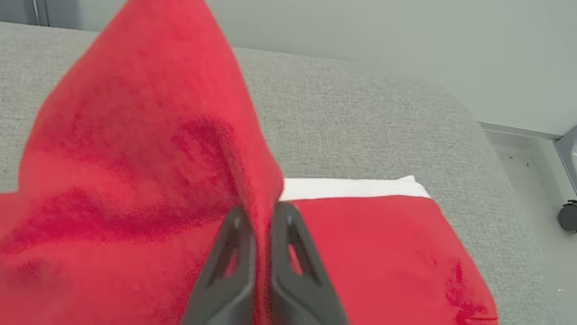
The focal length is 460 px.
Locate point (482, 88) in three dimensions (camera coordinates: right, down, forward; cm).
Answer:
(35.1, -13.4, 87.3)

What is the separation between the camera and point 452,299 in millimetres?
286

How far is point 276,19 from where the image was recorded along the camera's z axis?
0.681 m

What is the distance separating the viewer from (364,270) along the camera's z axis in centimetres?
26.3

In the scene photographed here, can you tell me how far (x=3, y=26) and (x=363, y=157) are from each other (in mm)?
297

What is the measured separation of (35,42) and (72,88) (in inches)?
10.18

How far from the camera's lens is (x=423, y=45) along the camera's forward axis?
76.2 centimetres

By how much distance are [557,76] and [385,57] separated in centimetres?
34.1

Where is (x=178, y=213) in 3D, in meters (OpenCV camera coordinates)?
(-0.029, 0.013, 0.117)

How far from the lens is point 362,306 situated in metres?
0.249

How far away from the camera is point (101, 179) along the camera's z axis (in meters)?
0.122

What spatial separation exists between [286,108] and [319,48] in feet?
1.298

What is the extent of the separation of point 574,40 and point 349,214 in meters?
0.703

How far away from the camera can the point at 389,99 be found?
42.0 cm

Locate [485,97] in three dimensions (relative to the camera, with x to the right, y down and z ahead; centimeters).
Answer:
(36.6, -12.1, 89.9)

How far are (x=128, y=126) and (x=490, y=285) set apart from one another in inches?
11.83

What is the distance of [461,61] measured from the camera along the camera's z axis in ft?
2.636

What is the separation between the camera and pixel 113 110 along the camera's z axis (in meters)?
0.117
